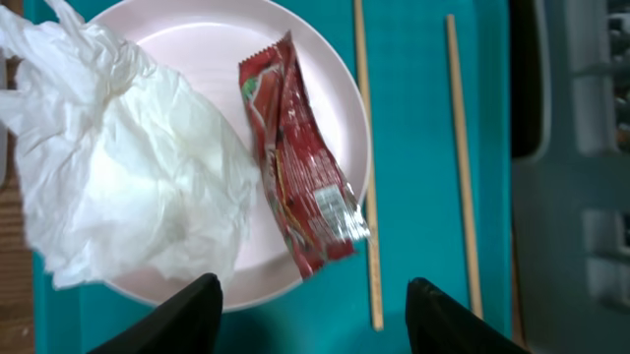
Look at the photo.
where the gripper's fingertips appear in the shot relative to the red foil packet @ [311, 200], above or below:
below
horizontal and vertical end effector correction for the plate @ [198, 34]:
0.071 m left and 0.065 m up
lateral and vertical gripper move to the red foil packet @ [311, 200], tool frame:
0.002 m left and 0.024 m down
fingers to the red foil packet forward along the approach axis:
0.095 m
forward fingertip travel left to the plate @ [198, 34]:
0.140 m
